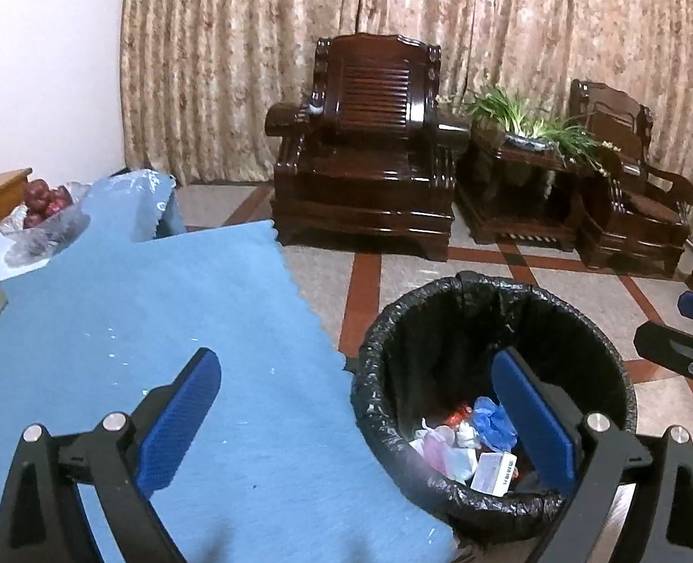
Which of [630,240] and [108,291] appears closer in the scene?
[108,291]

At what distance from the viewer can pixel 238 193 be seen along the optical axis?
2.058 metres

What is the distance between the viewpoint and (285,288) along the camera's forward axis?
19.14 inches

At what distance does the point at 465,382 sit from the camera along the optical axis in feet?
1.671

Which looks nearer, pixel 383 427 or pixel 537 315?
pixel 383 427

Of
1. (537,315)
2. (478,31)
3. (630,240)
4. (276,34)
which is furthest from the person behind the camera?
(276,34)

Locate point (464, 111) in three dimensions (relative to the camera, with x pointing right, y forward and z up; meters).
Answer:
(0.684, 1.706, 0.983)

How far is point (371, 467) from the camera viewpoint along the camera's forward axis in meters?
0.272

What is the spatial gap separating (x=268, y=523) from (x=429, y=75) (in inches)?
76.39

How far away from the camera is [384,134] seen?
5.632 feet

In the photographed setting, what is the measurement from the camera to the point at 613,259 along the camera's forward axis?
1457 millimetres

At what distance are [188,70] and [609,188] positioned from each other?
8.665 feet

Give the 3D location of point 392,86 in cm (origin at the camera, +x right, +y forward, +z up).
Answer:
(25.0, 163.2, 106.9)

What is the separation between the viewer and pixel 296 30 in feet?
5.323

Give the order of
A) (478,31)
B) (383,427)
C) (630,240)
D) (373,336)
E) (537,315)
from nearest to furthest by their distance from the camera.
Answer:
(383,427), (373,336), (537,315), (630,240), (478,31)

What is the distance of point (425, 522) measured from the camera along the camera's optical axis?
226 mm

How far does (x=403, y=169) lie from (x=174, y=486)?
144.2 centimetres

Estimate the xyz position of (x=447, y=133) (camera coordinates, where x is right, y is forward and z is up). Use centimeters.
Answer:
(39.2, 118.2, 57.1)

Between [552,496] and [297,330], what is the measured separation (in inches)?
13.38

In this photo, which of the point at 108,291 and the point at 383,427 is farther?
the point at 108,291

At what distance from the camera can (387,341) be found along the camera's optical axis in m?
0.371

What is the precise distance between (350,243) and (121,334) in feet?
4.160

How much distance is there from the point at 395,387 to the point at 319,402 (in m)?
0.124
